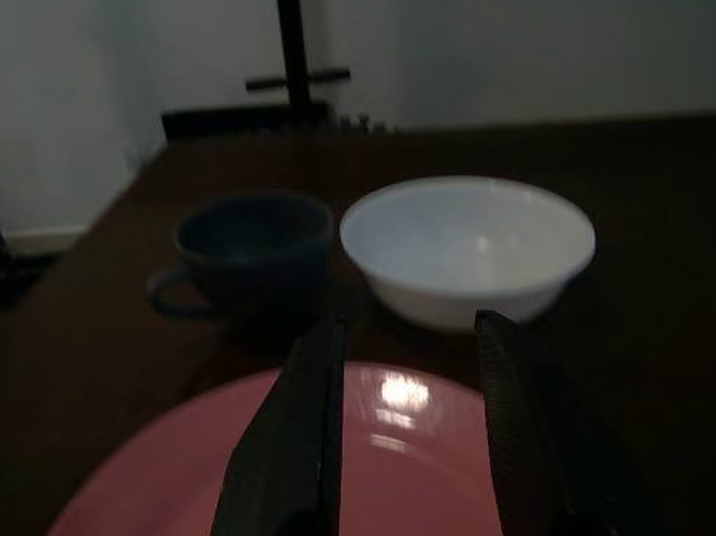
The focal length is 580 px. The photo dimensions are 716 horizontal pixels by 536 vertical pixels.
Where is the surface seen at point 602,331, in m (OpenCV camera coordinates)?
(0.137, 0.035, 0.322)

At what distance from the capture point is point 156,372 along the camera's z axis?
319mm

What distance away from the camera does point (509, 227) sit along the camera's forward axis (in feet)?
1.280

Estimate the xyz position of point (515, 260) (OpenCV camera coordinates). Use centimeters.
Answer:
(10.4, -0.5, 37.7)

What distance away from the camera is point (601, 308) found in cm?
33.9

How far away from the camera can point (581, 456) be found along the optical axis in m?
0.069

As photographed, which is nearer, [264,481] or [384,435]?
[264,481]

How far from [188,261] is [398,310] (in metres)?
0.121

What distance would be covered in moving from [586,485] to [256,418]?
0.040 m

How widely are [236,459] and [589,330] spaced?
0.292 m

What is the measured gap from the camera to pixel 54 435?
0.933ft

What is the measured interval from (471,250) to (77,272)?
0.969 feet

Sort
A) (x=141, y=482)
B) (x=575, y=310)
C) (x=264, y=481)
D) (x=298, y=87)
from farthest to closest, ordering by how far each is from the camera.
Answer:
(x=298, y=87) > (x=575, y=310) > (x=141, y=482) > (x=264, y=481)

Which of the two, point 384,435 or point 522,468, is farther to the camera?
point 384,435

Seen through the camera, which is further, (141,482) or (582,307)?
(582,307)

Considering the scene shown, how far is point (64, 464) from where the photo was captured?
26.6 centimetres

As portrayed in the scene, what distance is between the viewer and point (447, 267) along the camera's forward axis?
1.250ft

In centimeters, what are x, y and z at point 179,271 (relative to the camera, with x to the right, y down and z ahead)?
(-10.1, 0.2, 32.3)

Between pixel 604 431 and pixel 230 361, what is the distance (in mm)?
272

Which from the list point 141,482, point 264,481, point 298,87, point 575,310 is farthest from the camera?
point 298,87

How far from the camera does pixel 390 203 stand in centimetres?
38.6

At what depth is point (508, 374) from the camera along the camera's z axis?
0.086 metres

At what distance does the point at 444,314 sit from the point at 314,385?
23.1cm
